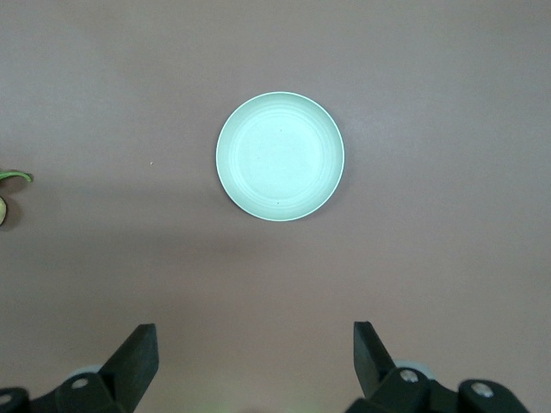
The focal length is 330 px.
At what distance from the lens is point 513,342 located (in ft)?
2.13

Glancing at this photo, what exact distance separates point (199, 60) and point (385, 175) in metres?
0.39

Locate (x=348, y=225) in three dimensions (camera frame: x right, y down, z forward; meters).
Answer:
(0.132, 0.034, 0.623)

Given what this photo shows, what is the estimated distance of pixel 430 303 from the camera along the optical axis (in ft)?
2.10

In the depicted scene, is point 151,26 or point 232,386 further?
point 232,386

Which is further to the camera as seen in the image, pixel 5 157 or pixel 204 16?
pixel 5 157

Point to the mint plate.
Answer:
(279, 156)

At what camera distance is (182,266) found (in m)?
0.64

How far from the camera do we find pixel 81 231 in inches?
25.06

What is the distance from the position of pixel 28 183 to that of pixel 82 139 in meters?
0.14

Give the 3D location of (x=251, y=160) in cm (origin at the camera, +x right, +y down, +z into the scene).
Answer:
(-4.7, -8.6, 60.2)

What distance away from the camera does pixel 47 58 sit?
0.59 m

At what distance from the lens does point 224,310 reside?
0.65 m

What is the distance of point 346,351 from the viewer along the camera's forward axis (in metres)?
0.66

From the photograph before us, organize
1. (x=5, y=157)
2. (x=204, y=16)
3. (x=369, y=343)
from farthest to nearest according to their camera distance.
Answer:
1. (x=5, y=157)
2. (x=204, y=16)
3. (x=369, y=343)

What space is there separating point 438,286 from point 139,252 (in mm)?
578

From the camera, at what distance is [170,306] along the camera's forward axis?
653 millimetres

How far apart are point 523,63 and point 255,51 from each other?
467mm
